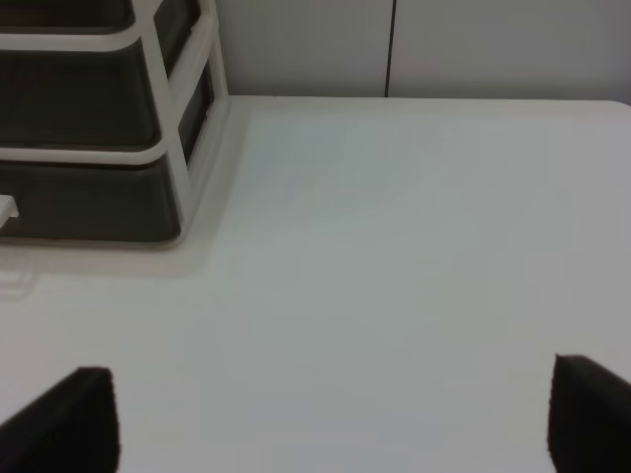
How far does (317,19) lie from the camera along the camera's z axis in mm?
614

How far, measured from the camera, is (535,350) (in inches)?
16.96

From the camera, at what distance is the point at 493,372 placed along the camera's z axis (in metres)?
0.42

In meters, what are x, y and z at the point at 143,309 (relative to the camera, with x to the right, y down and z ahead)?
(-0.126, 0.054, 0.451)

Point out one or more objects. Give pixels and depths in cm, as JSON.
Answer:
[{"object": "bottom drawer", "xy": [83, 200], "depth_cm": 45.3}]

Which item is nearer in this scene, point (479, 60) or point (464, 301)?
point (464, 301)

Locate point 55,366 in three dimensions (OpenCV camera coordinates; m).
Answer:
(-0.175, 0.088, 0.418)

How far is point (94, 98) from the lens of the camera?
398mm

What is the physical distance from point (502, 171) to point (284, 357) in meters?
0.28

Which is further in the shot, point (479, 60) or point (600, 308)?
point (479, 60)

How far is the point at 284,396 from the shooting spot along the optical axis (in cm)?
40.5

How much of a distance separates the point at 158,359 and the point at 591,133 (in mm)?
455

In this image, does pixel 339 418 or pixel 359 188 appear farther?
pixel 359 188

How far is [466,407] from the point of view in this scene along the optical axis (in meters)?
0.40

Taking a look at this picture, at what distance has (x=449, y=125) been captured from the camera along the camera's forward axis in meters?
0.61

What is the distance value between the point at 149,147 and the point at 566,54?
441 millimetres

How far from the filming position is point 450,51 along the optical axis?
634 mm

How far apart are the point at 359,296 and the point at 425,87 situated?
0.30 m
